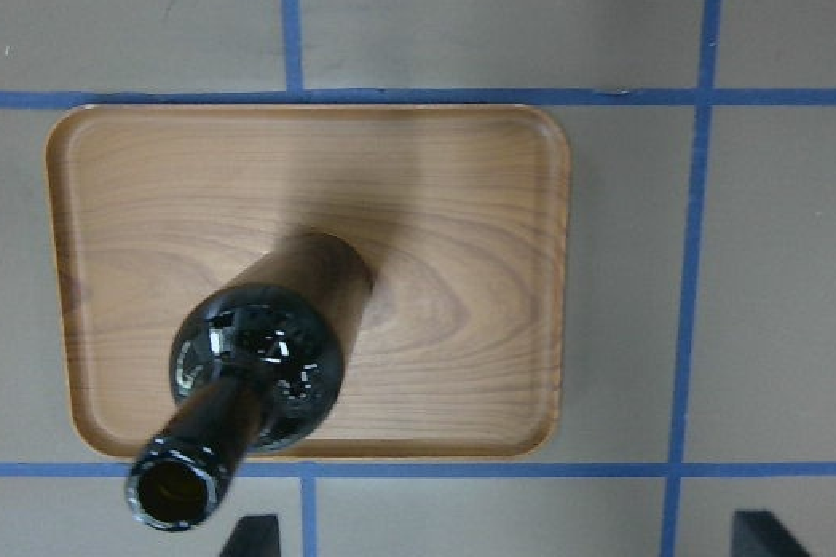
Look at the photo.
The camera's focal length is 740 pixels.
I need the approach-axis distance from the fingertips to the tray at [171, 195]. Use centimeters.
Roughly 31 centimeters

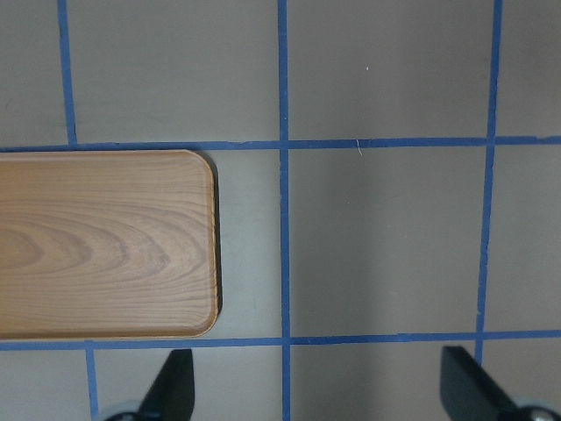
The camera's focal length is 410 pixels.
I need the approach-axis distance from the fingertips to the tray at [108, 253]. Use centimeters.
Roughly 32 centimeters

